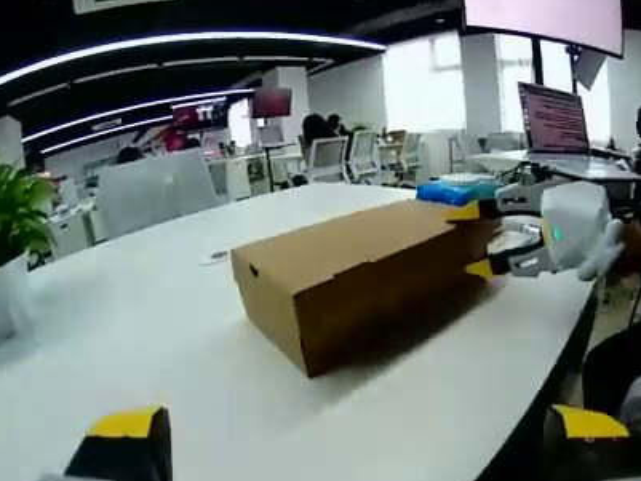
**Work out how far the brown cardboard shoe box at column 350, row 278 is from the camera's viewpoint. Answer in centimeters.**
Approx. 30.1cm.

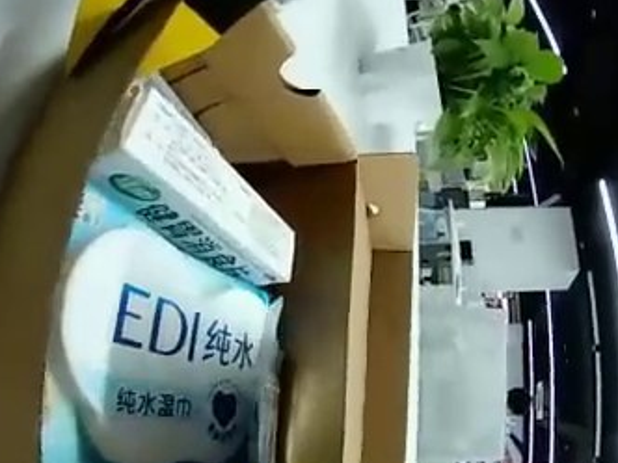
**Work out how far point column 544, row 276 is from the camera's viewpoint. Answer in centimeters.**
Approx. 486.1cm.

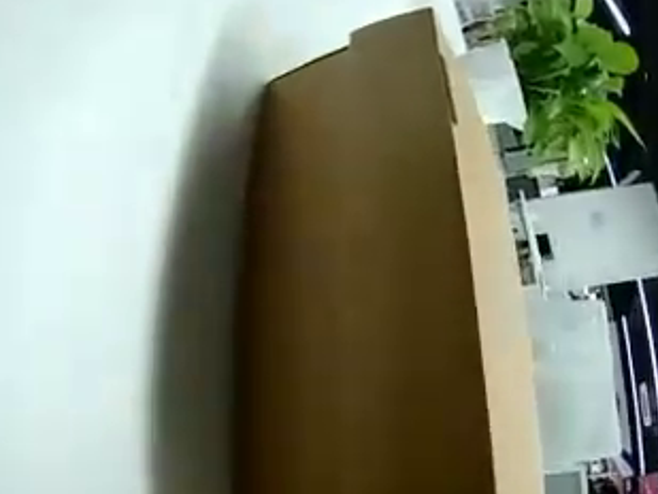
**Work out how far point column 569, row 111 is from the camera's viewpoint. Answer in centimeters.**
Approx. 65.5cm.

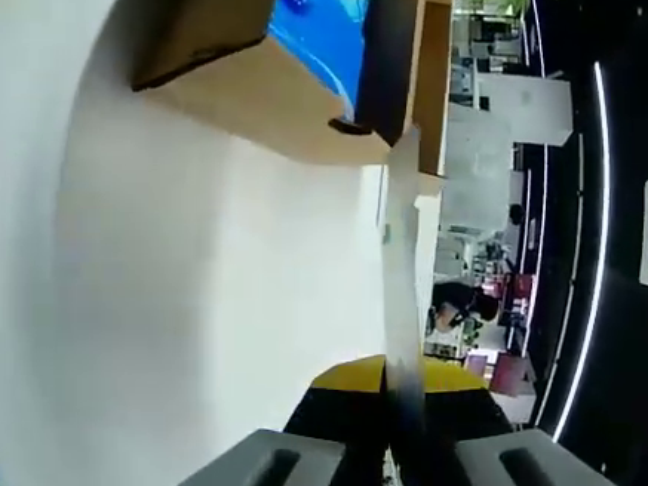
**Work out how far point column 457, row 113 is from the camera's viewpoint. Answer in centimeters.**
Approx. 103.7cm.

